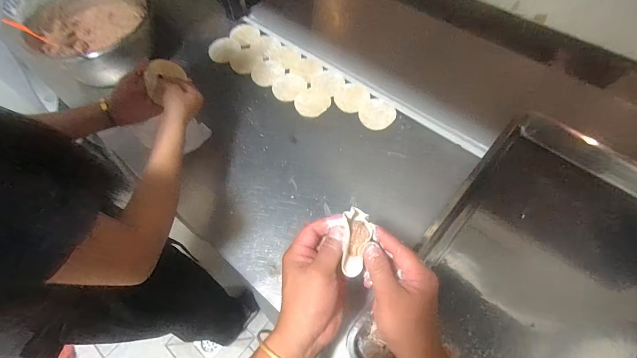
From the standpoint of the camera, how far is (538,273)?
827 millimetres

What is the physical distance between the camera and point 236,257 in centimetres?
57.1

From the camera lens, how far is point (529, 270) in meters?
0.850

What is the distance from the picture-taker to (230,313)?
105.0 cm

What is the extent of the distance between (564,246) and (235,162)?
709mm

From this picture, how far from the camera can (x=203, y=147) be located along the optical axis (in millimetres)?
710

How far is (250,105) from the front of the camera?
28.93 inches

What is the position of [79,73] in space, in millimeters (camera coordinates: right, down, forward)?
(-543, -239, 724)

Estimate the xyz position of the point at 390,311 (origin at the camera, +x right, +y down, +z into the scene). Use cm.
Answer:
(7.6, 14.1, 33.7)

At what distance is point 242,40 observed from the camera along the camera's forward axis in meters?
0.824

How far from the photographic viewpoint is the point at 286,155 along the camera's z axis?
667 mm

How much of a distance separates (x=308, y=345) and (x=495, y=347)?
34.1 cm

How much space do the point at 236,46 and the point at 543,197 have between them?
2.651ft

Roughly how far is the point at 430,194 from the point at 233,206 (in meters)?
0.380

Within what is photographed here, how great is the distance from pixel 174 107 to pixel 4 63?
2.174ft

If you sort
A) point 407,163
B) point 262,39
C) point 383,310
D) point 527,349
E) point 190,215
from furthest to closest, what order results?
point 262,39
point 190,215
point 407,163
point 527,349
point 383,310

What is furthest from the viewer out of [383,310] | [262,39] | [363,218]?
[262,39]

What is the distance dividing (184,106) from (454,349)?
56.6 cm

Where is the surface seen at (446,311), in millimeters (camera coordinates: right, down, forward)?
(208, 217, 519)

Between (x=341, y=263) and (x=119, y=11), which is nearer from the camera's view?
(x=341, y=263)

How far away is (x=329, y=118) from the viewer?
70.8cm

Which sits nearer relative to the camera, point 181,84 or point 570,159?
point 181,84

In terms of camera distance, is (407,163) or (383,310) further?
(407,163)
